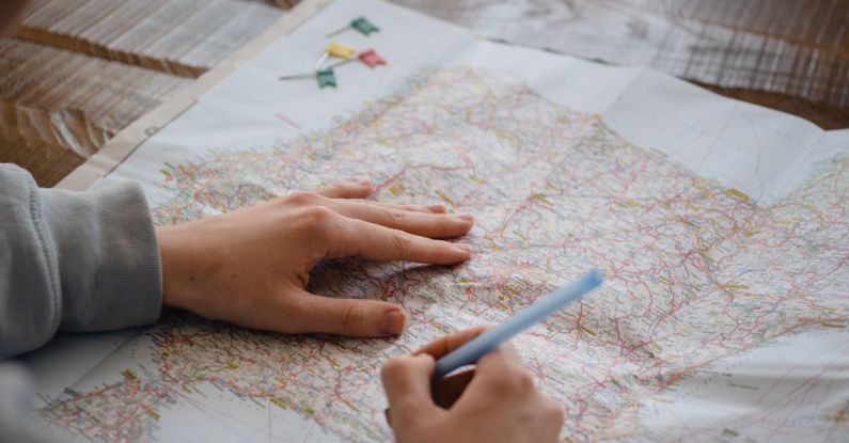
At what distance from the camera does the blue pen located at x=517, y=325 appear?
462mm
